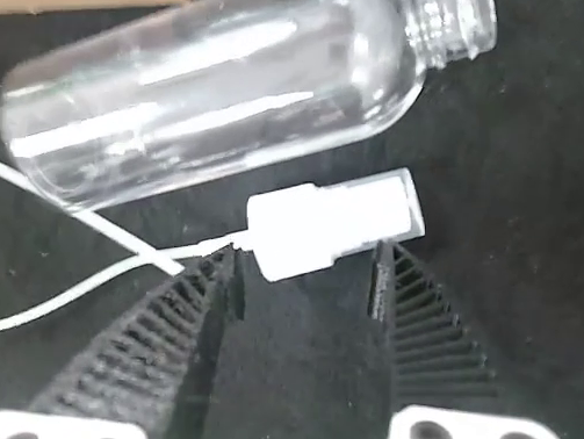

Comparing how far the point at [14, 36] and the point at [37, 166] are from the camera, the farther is the point at [14, 36].
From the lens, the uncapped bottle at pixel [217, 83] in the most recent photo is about 118 millimetres away.
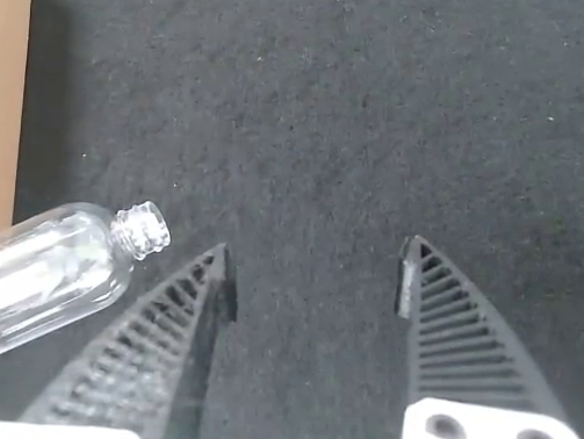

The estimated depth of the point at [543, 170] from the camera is 208 millimetres.
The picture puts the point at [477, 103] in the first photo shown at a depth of 139 millimetres.
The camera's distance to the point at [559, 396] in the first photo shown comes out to 144 millimetres.
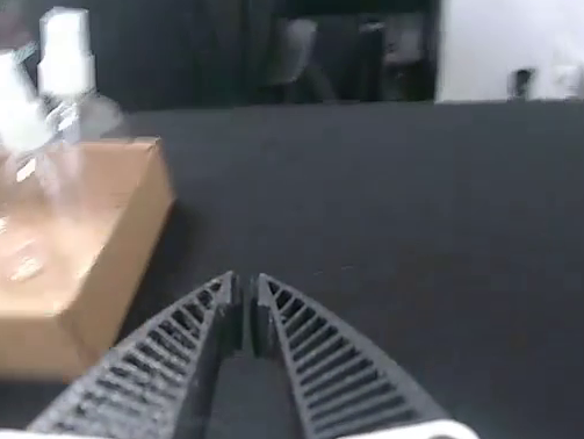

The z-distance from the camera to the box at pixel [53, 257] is 327 millimetres.
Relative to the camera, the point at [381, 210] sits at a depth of 327 millimetres.
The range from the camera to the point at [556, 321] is 257 millimetres.
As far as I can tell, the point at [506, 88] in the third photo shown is 1636 millimetres from the camera.
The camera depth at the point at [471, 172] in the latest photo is 345 millimetres.
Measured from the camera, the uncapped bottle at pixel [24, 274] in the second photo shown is 189 millimetres away.
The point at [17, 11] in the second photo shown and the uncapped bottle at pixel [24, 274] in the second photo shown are 163 millimetres apart.
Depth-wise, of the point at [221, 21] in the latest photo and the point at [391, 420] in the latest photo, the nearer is the point at [391, 420] in the latest photo.
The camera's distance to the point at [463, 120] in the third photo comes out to 393 millimetres.
